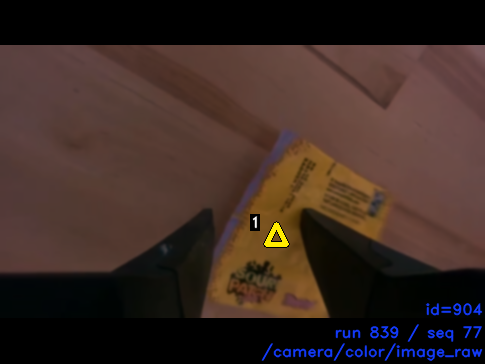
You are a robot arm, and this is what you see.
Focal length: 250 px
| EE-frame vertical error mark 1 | down by 6 millimetres |
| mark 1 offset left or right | right by 5 millimetres |
